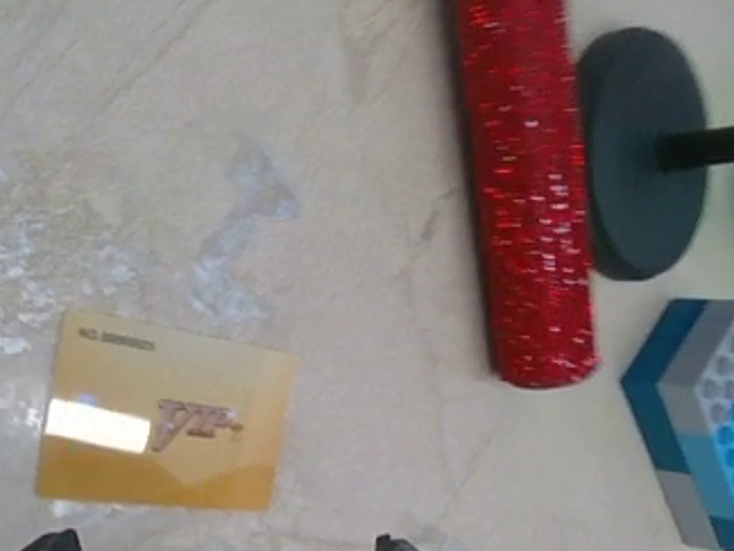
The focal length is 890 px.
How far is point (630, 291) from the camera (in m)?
0.432
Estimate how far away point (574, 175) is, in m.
0.329
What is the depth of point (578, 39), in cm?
38.5
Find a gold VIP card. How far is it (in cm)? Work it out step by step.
Pixel: (164, 416)
Endpoints: (151, 501), (180, 331)
Size in pixels = √((180 − 151)² + (501 − 331)²) = 172 px
Physical size ≈ 5.2 cm
Depth = focal length × physical size ÷ size in pixels = 890 × 5.2 ÷ 172 = 26.9 cm
